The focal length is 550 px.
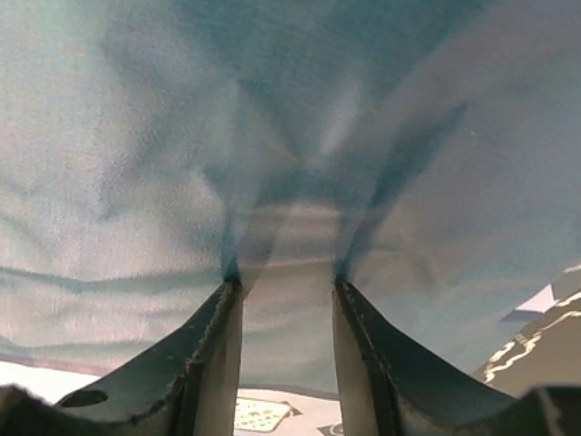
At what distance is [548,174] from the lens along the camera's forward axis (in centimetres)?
12.5

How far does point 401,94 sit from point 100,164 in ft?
0.210

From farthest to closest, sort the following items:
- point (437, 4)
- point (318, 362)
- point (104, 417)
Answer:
point (318, 362) > point (437, 4) > point (104, 417)

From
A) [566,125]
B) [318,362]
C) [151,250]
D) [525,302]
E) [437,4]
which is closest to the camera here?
[437,4]

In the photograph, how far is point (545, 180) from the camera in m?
0.126

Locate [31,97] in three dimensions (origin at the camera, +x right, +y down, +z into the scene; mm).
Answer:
(-50, -23, 105)

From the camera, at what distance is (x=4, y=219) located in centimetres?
12.7

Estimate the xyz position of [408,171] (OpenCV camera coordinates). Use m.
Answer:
(0.026, -0.010, 0.122)

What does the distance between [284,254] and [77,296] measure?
0.059 metres

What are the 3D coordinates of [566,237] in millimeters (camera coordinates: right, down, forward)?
(72, 5, 142)

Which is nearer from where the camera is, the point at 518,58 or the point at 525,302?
the point at 518,58

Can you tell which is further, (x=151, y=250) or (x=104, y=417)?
(x=151, y=250)

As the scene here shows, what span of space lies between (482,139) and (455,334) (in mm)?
80

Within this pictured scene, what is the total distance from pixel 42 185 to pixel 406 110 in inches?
3.13

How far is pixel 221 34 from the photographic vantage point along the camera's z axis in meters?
0.097

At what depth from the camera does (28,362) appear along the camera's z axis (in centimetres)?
17.7

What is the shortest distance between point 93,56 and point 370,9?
0.050 meters

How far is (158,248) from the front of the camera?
0.137 meters

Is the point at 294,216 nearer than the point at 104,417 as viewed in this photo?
No

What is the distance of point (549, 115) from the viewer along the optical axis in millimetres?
113

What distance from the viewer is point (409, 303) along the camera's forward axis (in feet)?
0.521

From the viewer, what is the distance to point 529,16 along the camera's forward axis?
0.316ft

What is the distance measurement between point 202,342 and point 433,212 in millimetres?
64
